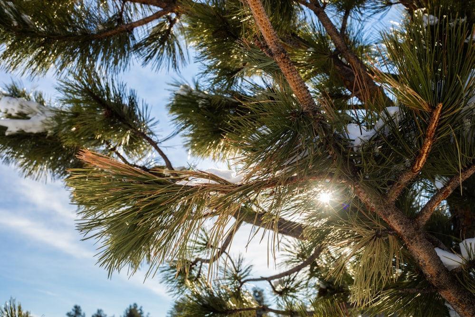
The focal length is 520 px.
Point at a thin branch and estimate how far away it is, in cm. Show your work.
Position in the image: (419, 158)
Edges: (391, 203), (441, 104)
Size in the image = √((441 - 391)² + (203 - 104)²) = 111 px
True size ≈ 19.7 cm
Distance = focal length × true size / size in the image = 520 × 19.7 / 111 = 92.3 cm
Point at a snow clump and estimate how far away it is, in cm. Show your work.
Position in the image: (214, 172)
Edges: (176, 183), (243, 174)
Size in the image = √((243 - 176)² + (183 - 174)²) = 68 px
True size ≈ 13.2 cm
Distance = focal length × true size / size in the image = 520 × 13.2 / 68 = 100.9 cm
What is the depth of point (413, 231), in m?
1.067
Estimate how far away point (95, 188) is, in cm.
92.9
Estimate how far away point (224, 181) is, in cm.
100.4
